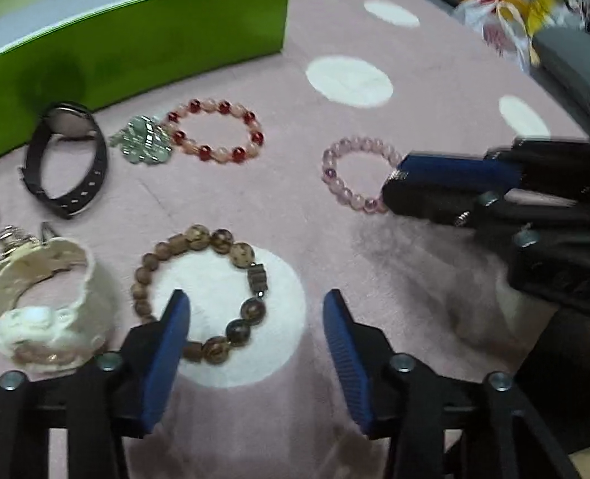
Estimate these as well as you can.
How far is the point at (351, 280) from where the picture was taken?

6.7 inches

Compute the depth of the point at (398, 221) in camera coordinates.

7.5 inches

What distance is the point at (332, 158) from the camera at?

8.0 inches

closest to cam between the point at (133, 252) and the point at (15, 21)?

the point at (133, 252)

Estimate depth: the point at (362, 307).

6.4 inches

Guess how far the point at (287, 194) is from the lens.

7.4 inches

